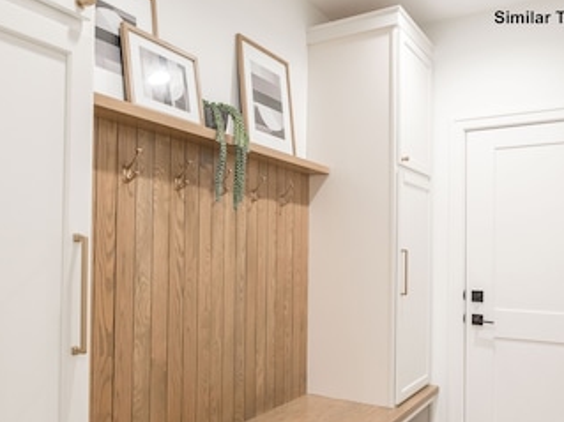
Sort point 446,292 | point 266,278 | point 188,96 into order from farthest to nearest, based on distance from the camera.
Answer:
point 446,292, point 266,278, point 188,96

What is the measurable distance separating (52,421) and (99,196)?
89cm

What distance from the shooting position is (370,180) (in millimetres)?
2824

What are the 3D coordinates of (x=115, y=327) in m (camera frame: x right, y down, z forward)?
(-0.56, 0.40, 1.83)

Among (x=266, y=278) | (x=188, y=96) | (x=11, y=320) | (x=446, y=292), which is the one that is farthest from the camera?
(x=446, y=292)

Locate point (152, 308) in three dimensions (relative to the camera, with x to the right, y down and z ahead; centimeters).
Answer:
(-47, 36, 198)

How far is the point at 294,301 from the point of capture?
2.83 meters

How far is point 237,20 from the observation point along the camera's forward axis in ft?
8.42

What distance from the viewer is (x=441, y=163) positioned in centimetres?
326

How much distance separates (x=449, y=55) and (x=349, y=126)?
0.90 meters

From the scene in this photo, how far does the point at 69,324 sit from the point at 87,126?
404 millimetres

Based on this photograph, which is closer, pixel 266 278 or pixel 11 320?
pixel 11 320

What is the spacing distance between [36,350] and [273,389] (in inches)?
70.3

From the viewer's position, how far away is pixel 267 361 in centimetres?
260

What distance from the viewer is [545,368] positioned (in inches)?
112

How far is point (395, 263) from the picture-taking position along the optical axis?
8.95 ft

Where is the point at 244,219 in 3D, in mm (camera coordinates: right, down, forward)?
(-166, 45, 2470)

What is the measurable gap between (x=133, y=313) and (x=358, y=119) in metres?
1.61

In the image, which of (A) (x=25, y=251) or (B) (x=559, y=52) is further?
(B) (x=559, y=52)

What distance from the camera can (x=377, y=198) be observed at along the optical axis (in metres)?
2.80

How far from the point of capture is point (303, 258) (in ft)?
9.60

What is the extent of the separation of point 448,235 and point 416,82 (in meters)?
0.92

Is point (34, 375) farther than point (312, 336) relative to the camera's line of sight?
No
